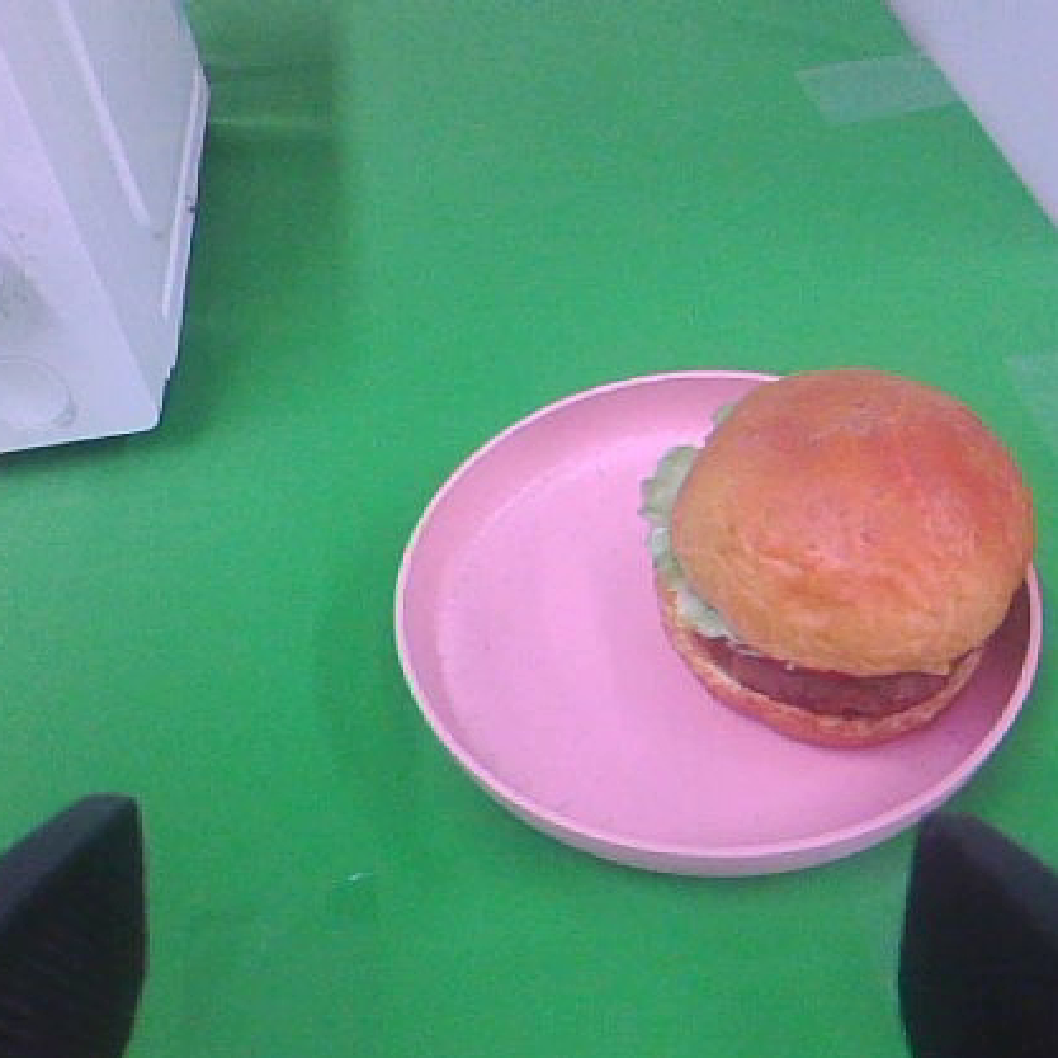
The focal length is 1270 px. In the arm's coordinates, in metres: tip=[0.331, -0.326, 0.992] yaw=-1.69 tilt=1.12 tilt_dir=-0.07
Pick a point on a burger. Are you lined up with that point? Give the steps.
Burger: pixel (846, 554)
Going straight down, the gripper lands: below the image
Offset right in the image ≈ 0.065 m
Offset up in the image ≈ 0.164 m
Image right, in the arm's axes = (cos(yaw), sin(yaw)) = (cos(-1.69), sin(-1.69)) = (-0.119, -0.993)
Image up, in the arm's axes = (-sin(yaw), cos(yaw)) = (0.993, -0.119)
Move = offset right · image right + offset up · image up = 0.065 · (-0.119, -0.993) + 0.164 · (0.993, -0.119) = (0.155, -0.084) m
New position = tip + move = (0.331, -0.326) + (0.155, -0.084) = (0.486, -0.410) m
Distance to move = √(0.155² + (-0.084)²) = 0.176 m
Lined up (within 0.02 m)? 0.176 ≥ 0.02, so no
